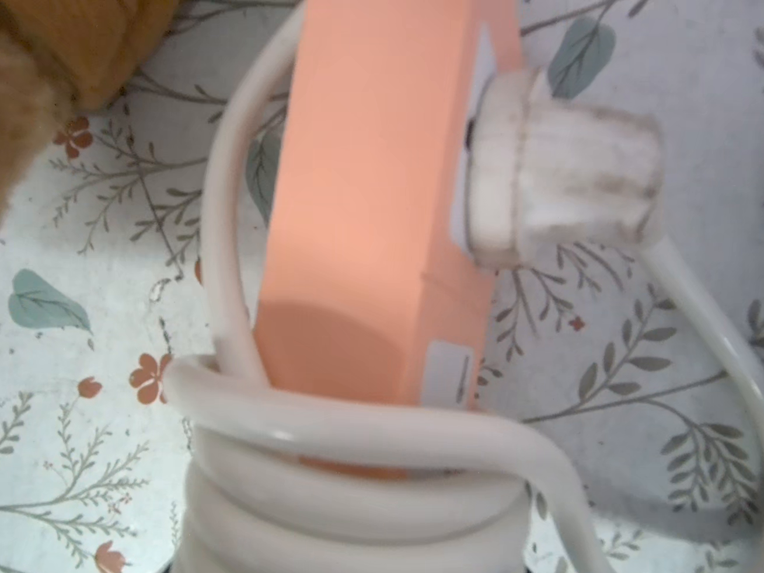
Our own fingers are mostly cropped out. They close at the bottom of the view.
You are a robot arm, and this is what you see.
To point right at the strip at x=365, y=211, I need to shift 0.3 cm right and 7.6 cm up.
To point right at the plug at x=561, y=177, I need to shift 3.8 cm right and 8.1 cm up.
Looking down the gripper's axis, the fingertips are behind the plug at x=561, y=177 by 1.2 cm.
